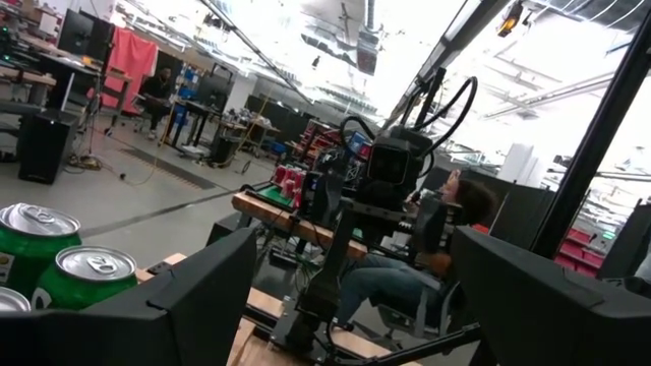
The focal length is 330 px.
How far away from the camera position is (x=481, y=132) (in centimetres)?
491.4

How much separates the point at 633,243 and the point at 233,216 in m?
2.779

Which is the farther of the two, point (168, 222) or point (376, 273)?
point (168, 222)

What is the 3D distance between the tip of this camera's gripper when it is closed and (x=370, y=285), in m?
1.940

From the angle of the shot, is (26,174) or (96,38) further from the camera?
(96,38)

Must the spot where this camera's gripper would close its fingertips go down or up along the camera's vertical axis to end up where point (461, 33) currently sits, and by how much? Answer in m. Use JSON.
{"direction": "up", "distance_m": 1.070}

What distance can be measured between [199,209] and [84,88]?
6.633 ft

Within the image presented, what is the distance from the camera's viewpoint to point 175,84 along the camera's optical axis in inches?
212.44

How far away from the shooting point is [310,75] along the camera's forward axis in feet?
18.008

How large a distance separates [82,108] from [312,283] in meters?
4.471

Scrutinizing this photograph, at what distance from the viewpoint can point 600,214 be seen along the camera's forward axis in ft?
14.476

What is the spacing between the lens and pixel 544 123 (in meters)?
4.531

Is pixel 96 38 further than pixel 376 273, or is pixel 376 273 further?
pixel 96 38

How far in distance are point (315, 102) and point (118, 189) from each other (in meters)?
3.319

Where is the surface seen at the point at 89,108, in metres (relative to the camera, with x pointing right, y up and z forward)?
(-2.880, 0.935, 3.937)

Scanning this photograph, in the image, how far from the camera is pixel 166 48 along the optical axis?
5.371m

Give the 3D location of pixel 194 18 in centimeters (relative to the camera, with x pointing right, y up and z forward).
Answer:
(-214.7, 270.1, 528.6)

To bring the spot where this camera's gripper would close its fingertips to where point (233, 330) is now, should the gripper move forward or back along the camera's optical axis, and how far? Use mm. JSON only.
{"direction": "back", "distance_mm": 22}

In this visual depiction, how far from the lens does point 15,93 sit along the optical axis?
10.168 feet

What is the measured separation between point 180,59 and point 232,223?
166.95 inches

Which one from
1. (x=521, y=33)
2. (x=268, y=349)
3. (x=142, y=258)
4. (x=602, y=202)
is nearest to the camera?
(x=268, y=349)

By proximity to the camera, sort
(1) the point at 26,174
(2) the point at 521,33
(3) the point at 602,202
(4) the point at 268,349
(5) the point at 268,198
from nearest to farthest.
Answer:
(4) the point at 268,349, (5) the point at 268,198, (1) the point at 26,174, (2) the point at 521,33, (3) the point at 602,202

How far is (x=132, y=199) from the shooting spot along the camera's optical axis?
3.225 m

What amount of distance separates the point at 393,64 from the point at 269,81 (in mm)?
2084

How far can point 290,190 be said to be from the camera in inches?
83.79

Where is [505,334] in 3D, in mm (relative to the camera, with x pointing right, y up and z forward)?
(44, -37, 81)

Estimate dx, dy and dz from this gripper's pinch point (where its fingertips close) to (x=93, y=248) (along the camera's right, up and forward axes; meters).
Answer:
(-0.201, -0.032, 0.156)
